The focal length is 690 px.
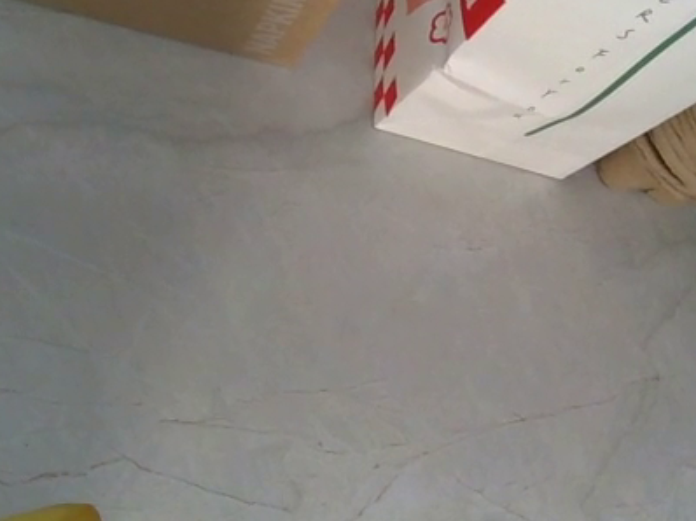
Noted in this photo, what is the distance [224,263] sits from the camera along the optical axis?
10.30 inches

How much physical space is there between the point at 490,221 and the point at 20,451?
0.708 ft

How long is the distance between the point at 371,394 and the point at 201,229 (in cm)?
9.1

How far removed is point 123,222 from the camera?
0.250 meters

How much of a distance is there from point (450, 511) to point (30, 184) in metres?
0.196

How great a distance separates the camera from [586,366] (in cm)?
32.6

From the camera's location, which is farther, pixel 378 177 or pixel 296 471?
pixel 378 177

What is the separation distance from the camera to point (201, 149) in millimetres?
272

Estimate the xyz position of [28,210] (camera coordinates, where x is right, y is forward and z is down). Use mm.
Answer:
(-105, 237, -16)

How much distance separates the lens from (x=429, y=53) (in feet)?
0.907

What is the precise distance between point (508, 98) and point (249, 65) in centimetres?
10.8

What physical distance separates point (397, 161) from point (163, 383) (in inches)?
5.62

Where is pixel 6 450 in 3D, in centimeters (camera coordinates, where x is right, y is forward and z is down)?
(-10.2, 21.3, 5.7)

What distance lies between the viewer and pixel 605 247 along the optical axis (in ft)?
1.175

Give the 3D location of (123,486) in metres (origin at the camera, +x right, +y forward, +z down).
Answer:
(-0.071, 0.223, 0.072)

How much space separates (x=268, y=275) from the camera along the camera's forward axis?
10.55 inches

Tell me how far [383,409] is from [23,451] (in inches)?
4.97

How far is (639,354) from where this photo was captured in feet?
1.132

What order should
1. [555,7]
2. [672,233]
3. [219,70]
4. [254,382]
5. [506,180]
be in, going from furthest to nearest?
[672,233]
[506,180]
[219,70]
[254,382]
[555,7]

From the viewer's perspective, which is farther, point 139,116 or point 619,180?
point 619,180

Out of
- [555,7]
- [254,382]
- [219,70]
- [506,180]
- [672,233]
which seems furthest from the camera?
[672,233]

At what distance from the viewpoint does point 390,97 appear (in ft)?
0.990

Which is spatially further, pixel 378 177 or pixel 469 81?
pixel 378 177
